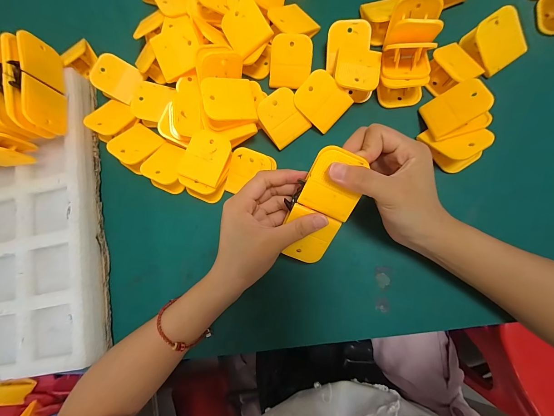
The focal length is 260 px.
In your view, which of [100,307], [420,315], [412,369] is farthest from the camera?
[412,369]

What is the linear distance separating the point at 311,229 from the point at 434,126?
173 mm

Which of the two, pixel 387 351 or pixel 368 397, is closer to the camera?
pixel 368 397

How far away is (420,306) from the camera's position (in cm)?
26.3

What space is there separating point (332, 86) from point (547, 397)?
0.626 m

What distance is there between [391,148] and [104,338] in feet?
1.172

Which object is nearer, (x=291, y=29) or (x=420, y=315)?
(x=420, y=315)

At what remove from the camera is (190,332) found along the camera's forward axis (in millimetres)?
243

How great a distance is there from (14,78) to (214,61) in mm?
216

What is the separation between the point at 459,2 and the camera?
29.8 cm

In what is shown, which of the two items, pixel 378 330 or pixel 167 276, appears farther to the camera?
pixel 167 276

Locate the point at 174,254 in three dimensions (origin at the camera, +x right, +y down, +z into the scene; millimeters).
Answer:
(-120, 54, 301)

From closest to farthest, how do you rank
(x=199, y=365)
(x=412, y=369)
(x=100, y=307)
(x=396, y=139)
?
1. (x=396, y=139)
2. (x=100, y=307)
3. (x=412, y=369)
4. (x=199, y=365)

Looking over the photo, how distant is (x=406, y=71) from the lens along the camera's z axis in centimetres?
27.6

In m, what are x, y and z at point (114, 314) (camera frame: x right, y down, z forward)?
(-0.193, 0.126, 0.304)

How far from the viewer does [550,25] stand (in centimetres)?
28.5

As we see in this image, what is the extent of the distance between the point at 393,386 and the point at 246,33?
52.9cm

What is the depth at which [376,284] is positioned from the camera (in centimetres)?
27.2

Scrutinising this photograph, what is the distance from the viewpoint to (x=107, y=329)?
0.967 feet

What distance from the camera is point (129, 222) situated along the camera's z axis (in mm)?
319

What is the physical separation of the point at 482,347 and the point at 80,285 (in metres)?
0.729

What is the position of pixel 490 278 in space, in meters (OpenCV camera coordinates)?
(0.179, 0.059, 0.215)

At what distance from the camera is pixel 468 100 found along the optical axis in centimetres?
25.1
